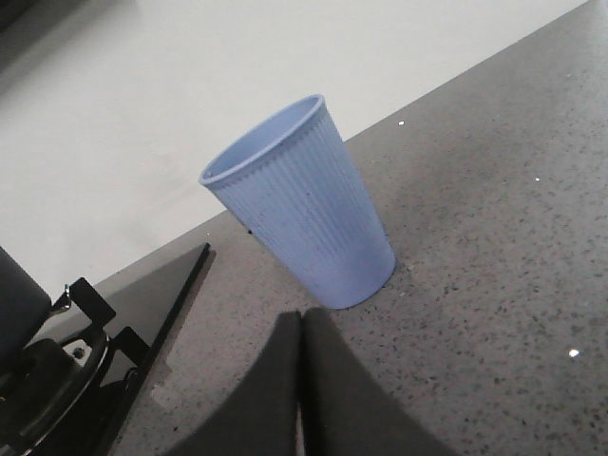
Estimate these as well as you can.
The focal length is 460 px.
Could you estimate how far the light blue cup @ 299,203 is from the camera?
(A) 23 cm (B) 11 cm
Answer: (A) 23 cm
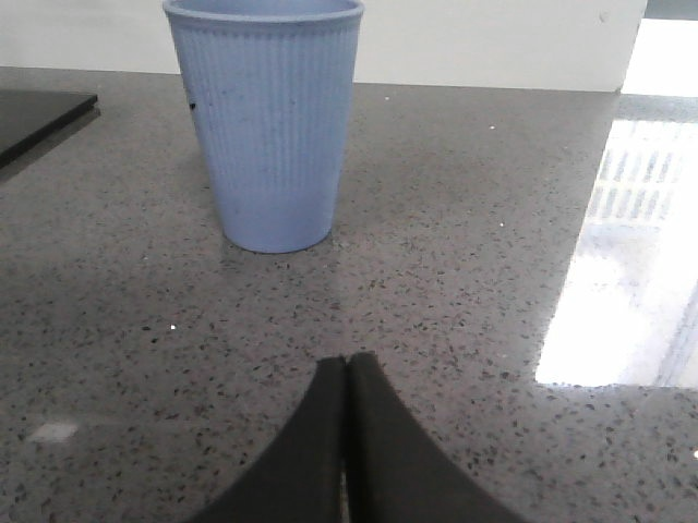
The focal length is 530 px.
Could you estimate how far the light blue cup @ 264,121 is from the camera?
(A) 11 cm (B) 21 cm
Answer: (B) 21 cm
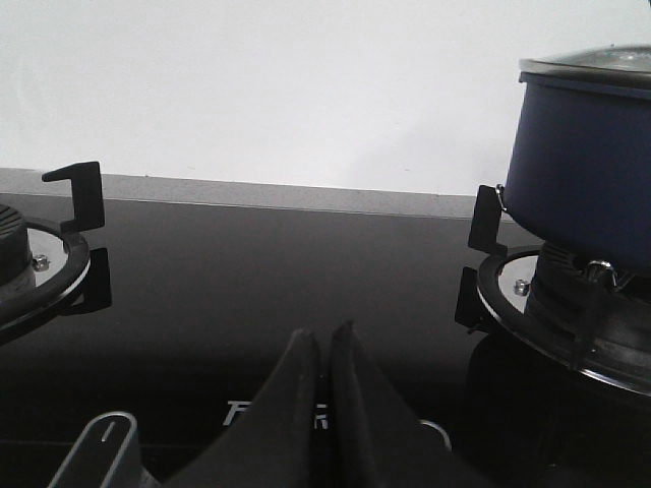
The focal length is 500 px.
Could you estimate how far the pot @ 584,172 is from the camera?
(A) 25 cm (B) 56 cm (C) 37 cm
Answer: (A) 25 cm
